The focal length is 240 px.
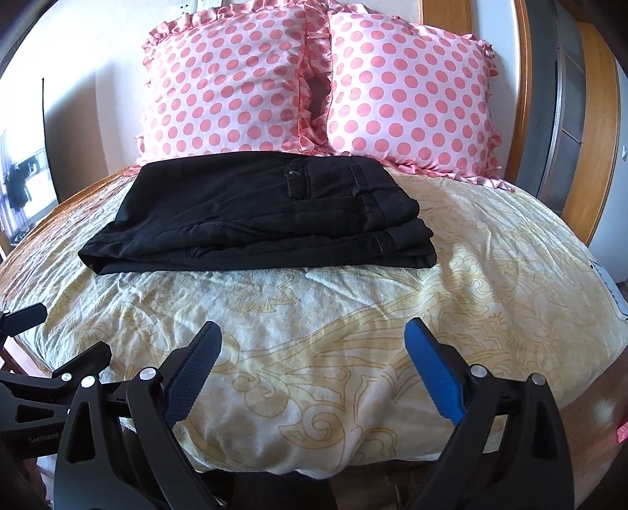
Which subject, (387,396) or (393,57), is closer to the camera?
(387,396)

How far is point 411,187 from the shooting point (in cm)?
34.9

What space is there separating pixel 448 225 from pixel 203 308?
261 millimetres

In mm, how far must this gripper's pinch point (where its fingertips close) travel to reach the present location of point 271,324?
31

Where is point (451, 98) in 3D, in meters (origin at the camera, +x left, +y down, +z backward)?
(-0.277, -0.315, -0.352)

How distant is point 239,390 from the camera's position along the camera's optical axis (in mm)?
106

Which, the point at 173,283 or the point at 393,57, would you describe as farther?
the point at 393,57

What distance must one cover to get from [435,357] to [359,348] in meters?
0.058

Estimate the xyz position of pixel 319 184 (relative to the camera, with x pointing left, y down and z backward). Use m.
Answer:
(-0.006, -0.074, -0.244)

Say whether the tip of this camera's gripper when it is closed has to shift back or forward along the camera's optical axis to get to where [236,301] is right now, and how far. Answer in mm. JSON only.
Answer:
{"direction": "forward", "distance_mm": 29}

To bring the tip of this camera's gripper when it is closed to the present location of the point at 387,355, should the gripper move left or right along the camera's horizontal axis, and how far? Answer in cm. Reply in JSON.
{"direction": "right", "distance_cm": 4.1}

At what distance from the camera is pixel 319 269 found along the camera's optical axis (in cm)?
18.8

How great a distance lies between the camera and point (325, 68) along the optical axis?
16.88 inches

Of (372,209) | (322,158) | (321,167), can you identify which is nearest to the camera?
(372,209)

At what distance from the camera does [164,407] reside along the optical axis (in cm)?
5.4

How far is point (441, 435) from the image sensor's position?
0.270 feet

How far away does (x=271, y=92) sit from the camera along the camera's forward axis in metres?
0.411

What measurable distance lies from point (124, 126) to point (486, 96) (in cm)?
102.5

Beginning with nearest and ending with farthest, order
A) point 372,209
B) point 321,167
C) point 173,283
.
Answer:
point 173,283
point 372,209
point 321,167

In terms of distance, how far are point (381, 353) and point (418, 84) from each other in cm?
47.5

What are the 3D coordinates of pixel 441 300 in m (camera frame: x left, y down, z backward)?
(-0.088, 0.031, -0.148)

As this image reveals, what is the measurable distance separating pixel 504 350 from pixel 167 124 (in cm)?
66.9

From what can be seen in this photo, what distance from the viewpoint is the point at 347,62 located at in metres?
0.375

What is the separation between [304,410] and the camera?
0.099 meters

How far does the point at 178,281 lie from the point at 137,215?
120 mm

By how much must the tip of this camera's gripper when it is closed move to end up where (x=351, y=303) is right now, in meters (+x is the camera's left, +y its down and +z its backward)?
(-0.025, -0.004, -0.030)

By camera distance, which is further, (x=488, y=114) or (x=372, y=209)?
(x=488, y=114)
